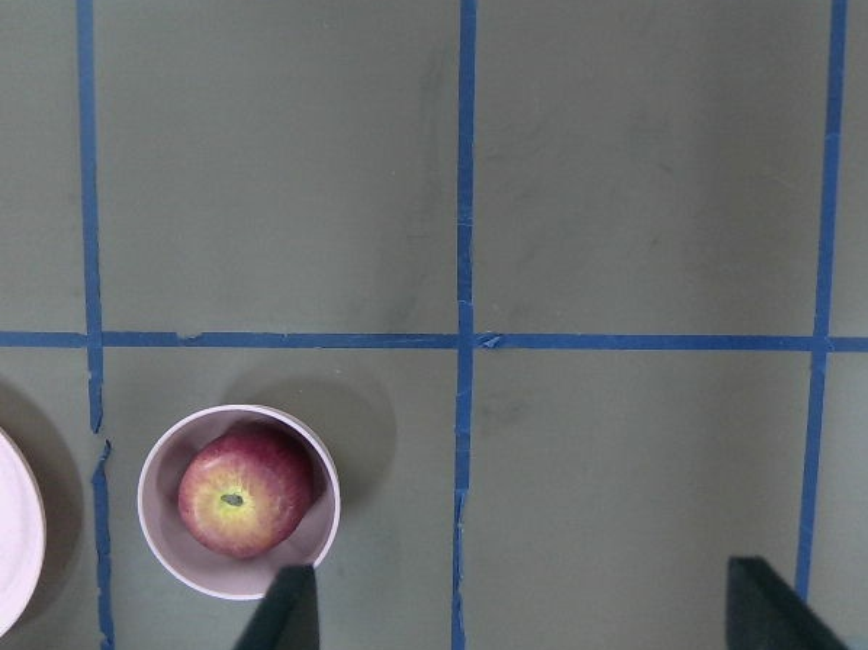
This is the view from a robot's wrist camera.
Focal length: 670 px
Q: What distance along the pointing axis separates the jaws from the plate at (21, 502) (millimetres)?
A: About 277 millimetres.
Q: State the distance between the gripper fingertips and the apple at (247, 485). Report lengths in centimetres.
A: About 26.5 centimetres.
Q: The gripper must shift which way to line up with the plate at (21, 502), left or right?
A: Left.
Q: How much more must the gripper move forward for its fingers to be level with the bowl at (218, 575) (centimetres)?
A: About 24.1 centimetres.
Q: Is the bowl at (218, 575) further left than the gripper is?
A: Yep.
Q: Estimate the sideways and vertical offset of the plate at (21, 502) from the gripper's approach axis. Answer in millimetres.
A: 313 millimetres left / 84 millimetres down.
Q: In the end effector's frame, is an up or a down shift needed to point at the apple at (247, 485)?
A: Down.
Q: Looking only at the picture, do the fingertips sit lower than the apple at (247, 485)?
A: Yep.
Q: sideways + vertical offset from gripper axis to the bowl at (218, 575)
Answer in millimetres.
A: 167 millimetres left / 116 millimetres down.
